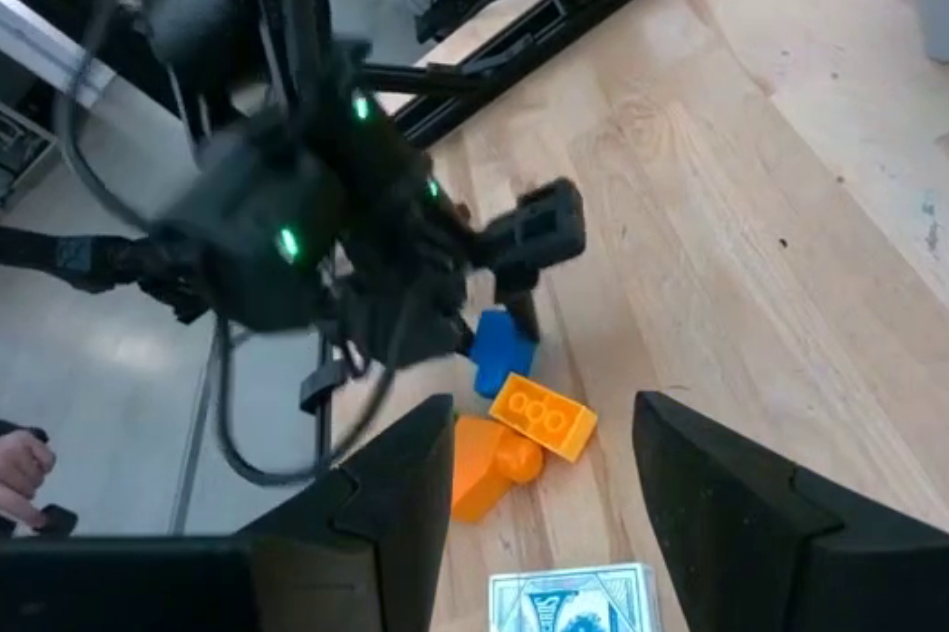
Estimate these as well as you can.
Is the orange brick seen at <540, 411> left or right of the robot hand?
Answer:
right
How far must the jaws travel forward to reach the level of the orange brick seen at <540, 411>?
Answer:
0.221 m
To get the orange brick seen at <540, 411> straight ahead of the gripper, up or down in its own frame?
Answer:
down
